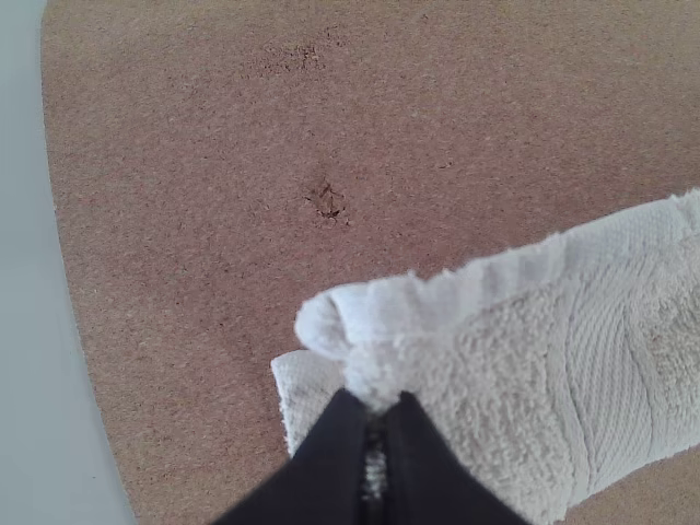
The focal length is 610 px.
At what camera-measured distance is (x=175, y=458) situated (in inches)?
8.76

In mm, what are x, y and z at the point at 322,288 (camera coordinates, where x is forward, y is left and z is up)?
(239, 22, -6)

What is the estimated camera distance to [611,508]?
0.235 metres

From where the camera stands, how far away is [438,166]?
25.2 cm

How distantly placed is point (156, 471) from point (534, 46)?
0.851 ft

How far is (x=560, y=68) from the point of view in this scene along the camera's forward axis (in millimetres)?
267

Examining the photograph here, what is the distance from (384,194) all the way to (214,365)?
0.323 ft

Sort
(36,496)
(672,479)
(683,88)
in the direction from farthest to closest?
(683,88) → (672,479) → (36,496)

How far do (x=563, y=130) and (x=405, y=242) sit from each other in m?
0.093

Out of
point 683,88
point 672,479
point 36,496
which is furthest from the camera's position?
point 683,88

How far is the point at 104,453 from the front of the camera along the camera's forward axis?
22.1 centimetres

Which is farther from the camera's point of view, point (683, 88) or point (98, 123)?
point (683, 88)

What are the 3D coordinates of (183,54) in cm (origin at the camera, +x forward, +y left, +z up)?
(25.3, 9.1, 10.3)

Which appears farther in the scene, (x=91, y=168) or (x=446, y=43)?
(x=446, y=43)

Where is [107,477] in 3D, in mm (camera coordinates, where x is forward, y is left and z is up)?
(219, 115, -87)

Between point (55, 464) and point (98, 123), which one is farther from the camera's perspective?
point (98, 123)

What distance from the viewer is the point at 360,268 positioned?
0.242 m

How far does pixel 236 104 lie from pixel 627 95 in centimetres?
18.9

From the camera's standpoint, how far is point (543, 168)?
257 millimetres

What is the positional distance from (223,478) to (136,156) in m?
0.142

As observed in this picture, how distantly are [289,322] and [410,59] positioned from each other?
129mm

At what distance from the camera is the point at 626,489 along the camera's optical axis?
0.776 ft

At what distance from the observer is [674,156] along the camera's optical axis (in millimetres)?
265
